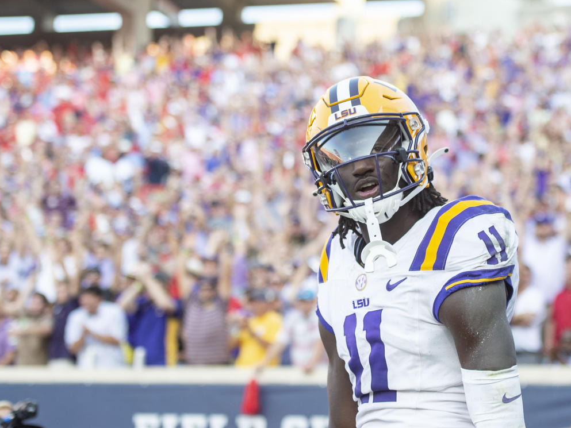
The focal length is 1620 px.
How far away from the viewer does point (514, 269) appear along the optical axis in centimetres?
411

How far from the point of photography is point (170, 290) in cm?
1545

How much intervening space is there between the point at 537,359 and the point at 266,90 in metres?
19.0

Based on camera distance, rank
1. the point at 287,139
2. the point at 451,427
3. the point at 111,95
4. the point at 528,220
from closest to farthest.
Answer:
1. the point at 451,427
2. the point at 528,220
3. the point at 287,139
4. the point at 111,95

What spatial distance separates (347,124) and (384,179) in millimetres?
194

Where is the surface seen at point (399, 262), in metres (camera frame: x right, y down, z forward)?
(0.30, 0.13, 4.24)

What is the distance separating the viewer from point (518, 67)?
2983 cm

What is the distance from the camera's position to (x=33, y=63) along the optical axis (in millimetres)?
39988

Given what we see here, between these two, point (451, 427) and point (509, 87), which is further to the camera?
point (509, 87)

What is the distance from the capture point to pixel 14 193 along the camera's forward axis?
2301 centimetres

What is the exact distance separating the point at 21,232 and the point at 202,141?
773 cm

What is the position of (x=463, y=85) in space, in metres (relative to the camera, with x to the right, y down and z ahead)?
(3.15, -2.27, 28.63)

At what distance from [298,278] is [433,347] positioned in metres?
10.8

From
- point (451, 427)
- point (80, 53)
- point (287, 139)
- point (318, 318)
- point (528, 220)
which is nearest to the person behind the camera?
point (451, 427)

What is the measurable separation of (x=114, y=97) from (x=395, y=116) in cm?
2879

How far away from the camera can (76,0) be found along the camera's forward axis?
67256 mm

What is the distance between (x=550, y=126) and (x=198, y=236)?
22.7ft

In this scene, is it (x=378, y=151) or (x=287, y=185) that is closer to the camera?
(x=378, y=151)

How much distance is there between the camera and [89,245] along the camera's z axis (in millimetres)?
18559

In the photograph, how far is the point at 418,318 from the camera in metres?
4.11

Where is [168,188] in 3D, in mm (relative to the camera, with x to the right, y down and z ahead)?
(-1601, -353, 22062)

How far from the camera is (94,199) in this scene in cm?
2116

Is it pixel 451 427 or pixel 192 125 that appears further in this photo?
pixel 192 125
